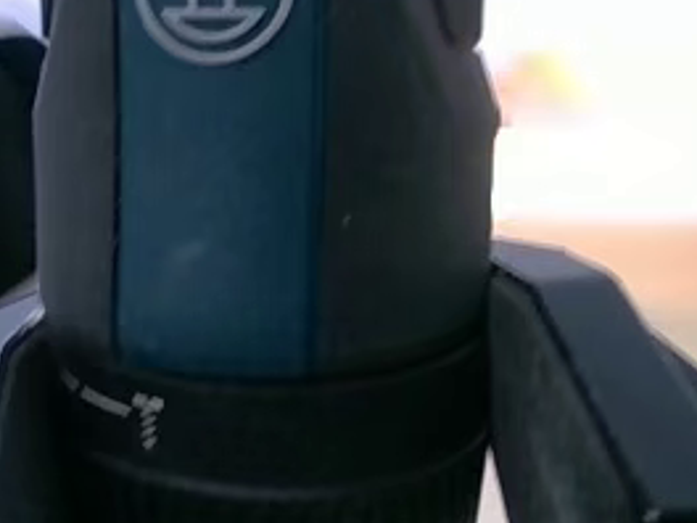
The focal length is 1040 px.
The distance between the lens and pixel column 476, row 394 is 8.5 centimeters.
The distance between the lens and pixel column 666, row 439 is 6.8 centimeters.
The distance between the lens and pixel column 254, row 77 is 6.9 centimeters.
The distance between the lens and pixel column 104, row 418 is 7.8 centimeters.
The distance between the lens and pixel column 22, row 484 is 7.1 centimeters.
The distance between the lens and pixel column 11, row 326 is 7.9 centimeters.
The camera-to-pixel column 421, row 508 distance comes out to 8.3 centimeters.
